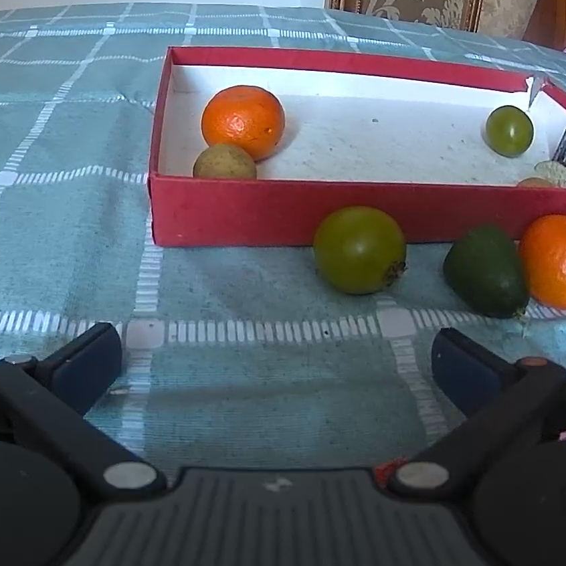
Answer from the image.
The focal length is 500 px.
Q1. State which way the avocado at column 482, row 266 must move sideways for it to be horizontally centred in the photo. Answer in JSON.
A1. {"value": "left"}

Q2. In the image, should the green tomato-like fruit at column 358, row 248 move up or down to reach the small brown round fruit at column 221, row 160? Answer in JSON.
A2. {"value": "up"}

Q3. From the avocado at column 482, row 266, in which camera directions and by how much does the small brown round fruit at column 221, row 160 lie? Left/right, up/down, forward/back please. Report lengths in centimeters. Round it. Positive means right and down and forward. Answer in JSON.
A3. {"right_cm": -10, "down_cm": -4, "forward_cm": 4}

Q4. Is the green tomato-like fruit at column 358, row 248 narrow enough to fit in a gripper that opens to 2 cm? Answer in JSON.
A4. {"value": false}

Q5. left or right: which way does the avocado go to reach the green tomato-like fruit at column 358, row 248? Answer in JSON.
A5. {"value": "left"}

